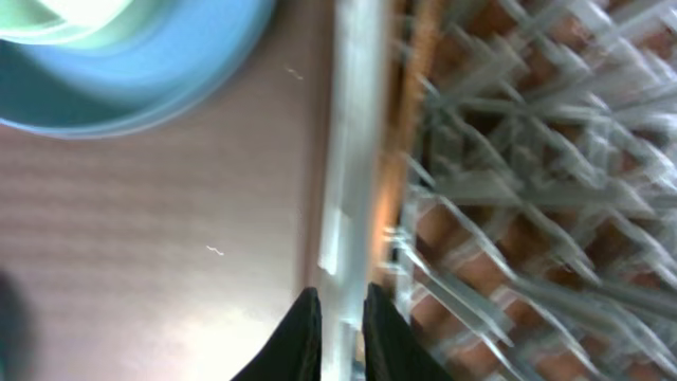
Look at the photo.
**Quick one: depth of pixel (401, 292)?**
The camera is separated from pixel (401, 292) by 21.3 cm.

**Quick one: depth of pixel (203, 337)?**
The camera is separated from pixel (203, 337) by 21.7 cm.

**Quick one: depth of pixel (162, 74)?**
The camera is separated from pixel (162, 74) by 21.5 cm.

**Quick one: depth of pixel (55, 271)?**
The camera is separated from pixel (55, 271) by 21.4 cm.

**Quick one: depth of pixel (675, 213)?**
The camera is separated from pixel (675, 213) by 20.7 cm.

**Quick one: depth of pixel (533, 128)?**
The camera is separated from pixel (533, 128) by 21.2 cm.

